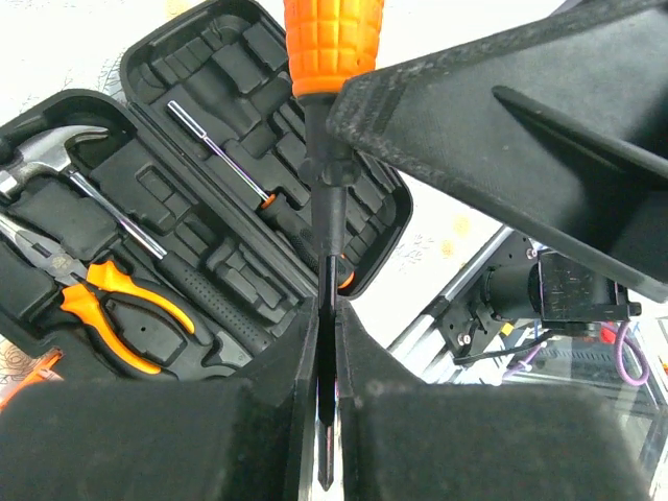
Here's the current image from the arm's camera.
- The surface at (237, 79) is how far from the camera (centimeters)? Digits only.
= 32.3
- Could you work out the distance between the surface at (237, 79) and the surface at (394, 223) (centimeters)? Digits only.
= 18.9
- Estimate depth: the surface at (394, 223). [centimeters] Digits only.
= 39.6
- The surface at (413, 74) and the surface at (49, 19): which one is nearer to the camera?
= surface at (413, 74)
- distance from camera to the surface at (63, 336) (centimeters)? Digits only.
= 23.7
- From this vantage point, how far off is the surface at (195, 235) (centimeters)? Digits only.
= 30.6
